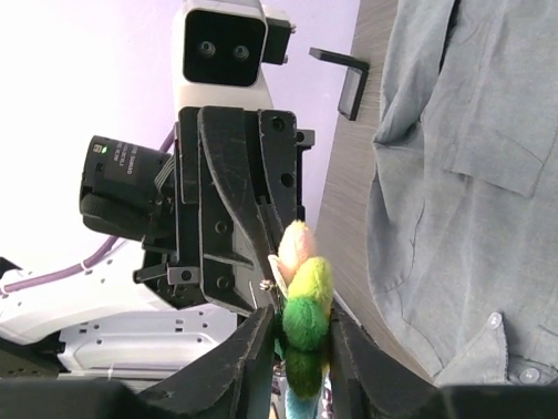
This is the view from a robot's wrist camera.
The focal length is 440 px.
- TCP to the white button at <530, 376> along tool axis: 3.3 centimetres.
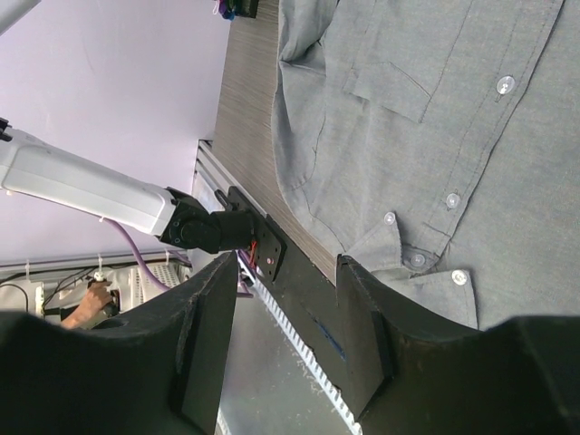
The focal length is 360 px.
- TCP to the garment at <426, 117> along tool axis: 16.8 centimetres.
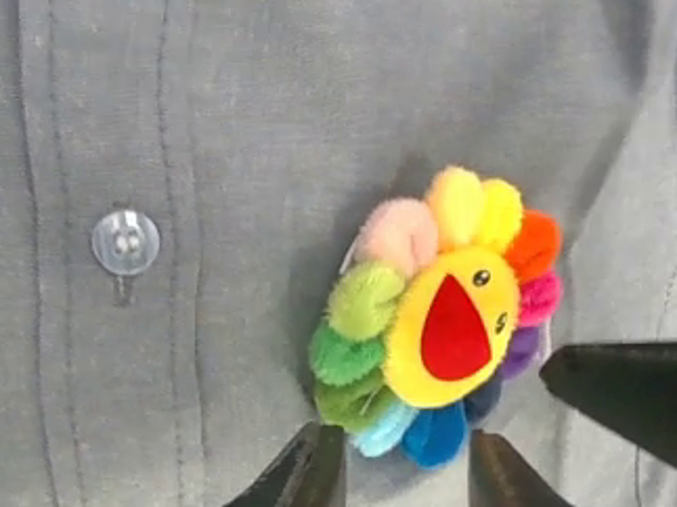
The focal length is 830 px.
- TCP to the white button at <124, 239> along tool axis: 2.6 centimetres.
